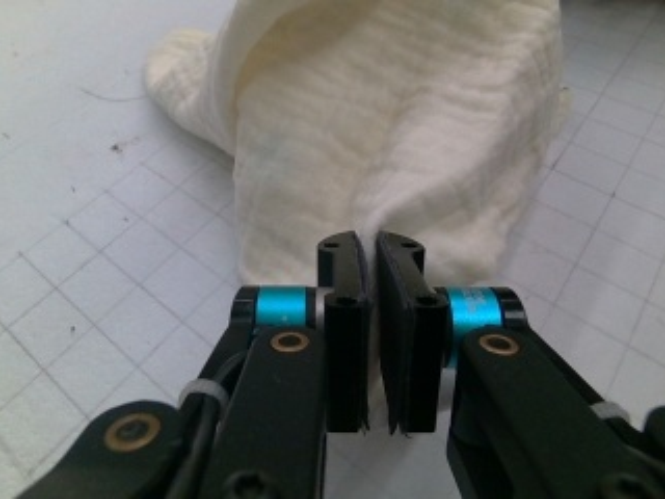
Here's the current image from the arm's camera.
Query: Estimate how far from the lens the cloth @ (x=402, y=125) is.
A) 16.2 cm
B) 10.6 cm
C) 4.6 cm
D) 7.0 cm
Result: A
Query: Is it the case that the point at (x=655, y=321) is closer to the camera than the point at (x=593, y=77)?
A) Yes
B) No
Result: A
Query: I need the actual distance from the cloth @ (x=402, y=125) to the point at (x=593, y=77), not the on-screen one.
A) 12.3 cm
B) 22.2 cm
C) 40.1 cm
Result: A
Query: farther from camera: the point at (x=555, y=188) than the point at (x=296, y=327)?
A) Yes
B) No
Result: A
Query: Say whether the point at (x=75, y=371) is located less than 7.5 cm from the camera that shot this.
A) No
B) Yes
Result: A
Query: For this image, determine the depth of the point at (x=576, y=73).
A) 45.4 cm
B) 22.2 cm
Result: B
